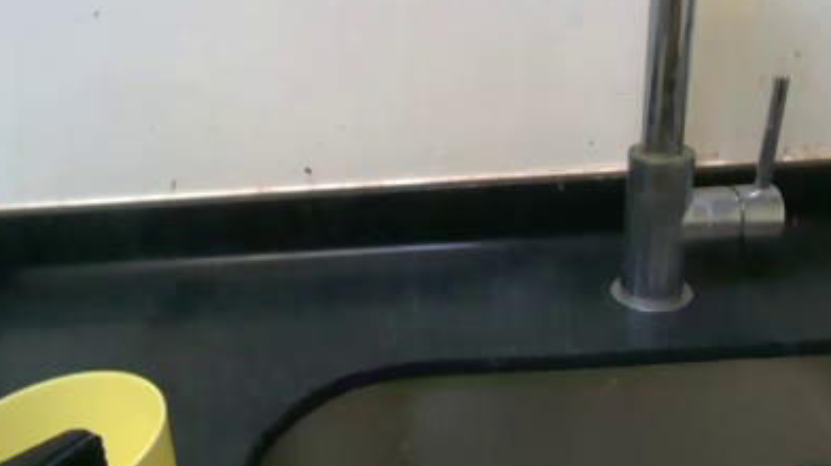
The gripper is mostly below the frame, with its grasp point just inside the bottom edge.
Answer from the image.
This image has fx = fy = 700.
**Question:** How far in front of the end effector tip, along its axis, is the faucet at x=675, y=214?
**Answer:** 28.1 cm.

**Question:** L/R offset to the faucet at x=675, y=214 from the tips?
**Answer:** Right: 12.5 cm.

